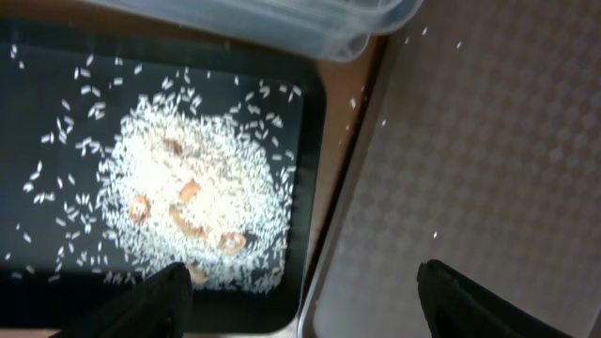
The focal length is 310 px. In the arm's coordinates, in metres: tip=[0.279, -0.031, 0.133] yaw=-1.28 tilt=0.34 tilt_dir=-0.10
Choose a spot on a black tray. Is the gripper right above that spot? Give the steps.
Black tray: at (42, 304)
Where the gripper would land: (276, 188)
Gap right in the picture ~ -0.166 m
Gap up in the picture ~ -0.081 m
Picture right, in the arm's axes = (cos(yaw), sin(yaw)) = (cos(-1.28), sin(-1.28)) = (0.287, -0.958)
Picture up, in the arm's axes = (-sin(yaw), cos(yaw)) = (0.958, 0.287)
Move = gap right * picture right + gap up * picture up = -0.166 * (0.287, -0.958) + (-0.081) * (0.958, 0.287) = (-0.125, 0.136) m
Target = tip + move = (0.279, -0.031) + (-0.125, 0.136) = (0.154, 0.105) m
Distance to move = sqrt((-0.125)**2 + 0.136**2) = 0.185 m
Lined up (within 0.02 m)? 0.185 >= 0.02, so no
